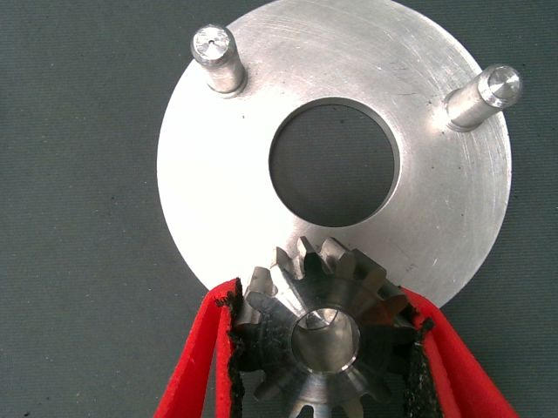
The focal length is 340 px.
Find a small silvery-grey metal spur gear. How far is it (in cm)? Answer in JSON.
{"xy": [295, 302], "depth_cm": 7.6}
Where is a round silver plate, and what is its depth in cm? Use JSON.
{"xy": [370, 56], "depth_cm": 12.7}
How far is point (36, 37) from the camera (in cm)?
13.5
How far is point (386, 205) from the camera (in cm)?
12.6
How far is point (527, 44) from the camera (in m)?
0.14
